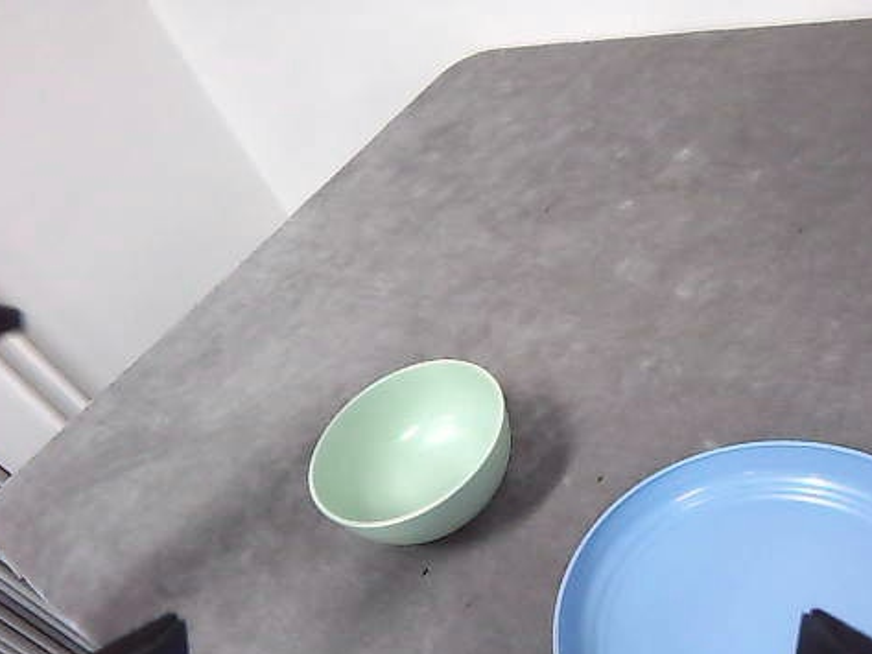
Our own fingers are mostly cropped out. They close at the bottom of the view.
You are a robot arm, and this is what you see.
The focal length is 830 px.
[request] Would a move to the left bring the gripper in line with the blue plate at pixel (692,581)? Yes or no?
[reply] No
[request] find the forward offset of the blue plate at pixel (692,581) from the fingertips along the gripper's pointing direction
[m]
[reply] 0.268
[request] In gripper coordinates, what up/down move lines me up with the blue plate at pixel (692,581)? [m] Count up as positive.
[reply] -0.150
